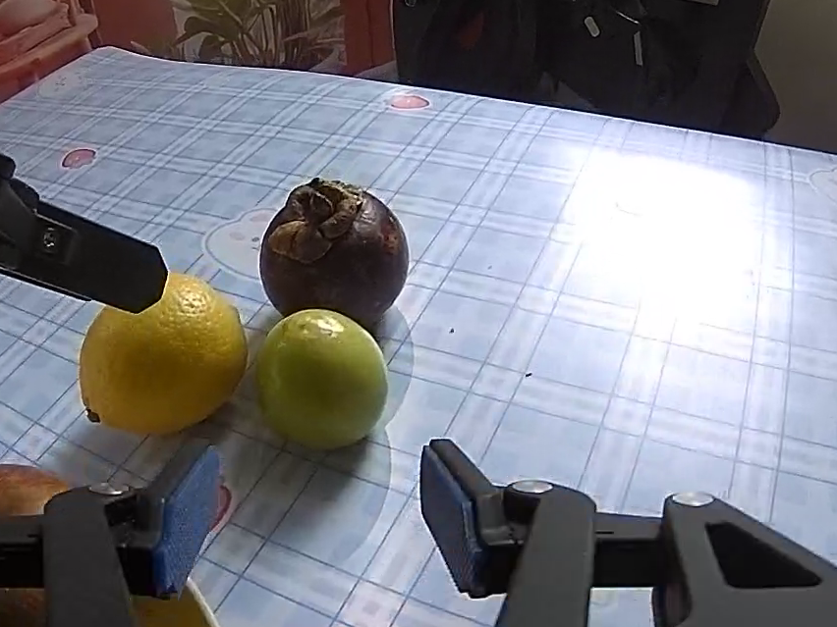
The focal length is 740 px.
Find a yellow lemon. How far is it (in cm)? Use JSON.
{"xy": [163, 359], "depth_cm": 24.5}
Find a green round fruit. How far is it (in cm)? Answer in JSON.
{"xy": [322, 379], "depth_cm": 23.7}
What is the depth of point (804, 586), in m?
0.06
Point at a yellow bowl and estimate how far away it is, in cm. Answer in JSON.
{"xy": [193, 619], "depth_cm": 18.3}
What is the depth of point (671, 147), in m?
0.38
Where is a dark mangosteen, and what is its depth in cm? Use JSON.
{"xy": [335, 246], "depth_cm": 27.3}
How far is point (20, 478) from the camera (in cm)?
18.7
